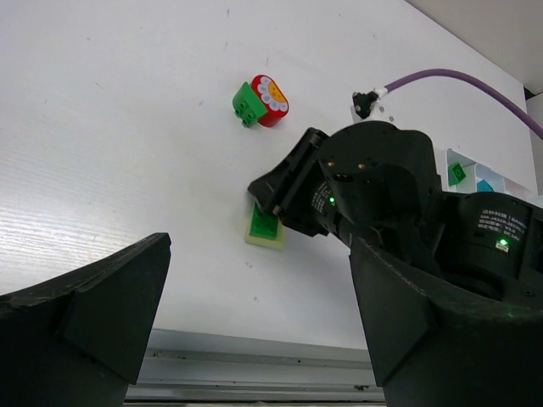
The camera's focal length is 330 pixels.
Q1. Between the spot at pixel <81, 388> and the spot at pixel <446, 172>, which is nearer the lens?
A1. The spot at pixel <81, 388>.

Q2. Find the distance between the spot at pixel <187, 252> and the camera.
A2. 37.3 centimeters.

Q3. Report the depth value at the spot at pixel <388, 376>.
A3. 10.0 centimeters.

